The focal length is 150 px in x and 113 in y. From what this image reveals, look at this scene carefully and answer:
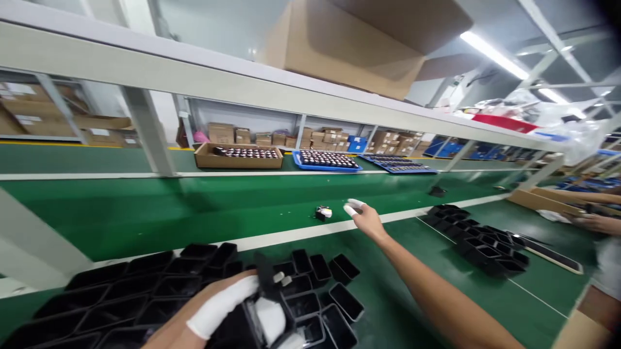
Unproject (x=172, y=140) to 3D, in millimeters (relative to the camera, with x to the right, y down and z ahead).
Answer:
(-2262, -729, 2529)

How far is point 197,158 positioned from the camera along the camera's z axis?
2.218 feet

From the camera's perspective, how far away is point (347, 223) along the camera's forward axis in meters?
0.47

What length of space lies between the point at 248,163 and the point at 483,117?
2.930 feet

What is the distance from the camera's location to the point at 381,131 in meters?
4.09

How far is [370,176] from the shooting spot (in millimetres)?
1043

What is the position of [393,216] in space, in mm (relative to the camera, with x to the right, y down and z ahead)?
(335, 224, 594)

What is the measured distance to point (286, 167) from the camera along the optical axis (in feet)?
2.85

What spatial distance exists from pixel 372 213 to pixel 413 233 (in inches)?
11.02

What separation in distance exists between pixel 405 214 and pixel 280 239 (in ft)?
1.67

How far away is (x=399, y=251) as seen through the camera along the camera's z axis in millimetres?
291

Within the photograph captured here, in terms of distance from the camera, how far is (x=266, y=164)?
794mm

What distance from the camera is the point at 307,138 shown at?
322.5 centimetres

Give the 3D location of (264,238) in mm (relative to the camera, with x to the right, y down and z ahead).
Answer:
(-114, 227, 399)

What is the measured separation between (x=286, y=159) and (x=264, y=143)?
219.0 cm

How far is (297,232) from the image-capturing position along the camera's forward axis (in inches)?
16.69

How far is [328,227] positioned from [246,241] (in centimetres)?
22.7
